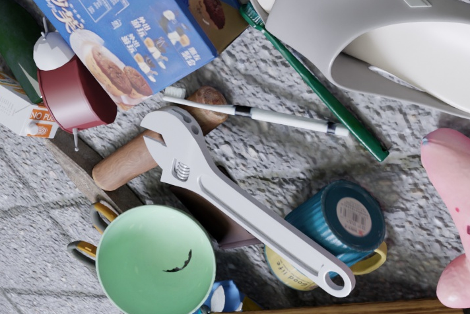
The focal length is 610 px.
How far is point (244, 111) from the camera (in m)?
0.576
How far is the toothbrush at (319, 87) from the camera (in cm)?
54.5
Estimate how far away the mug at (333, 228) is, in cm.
62.9
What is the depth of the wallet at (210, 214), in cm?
74.1
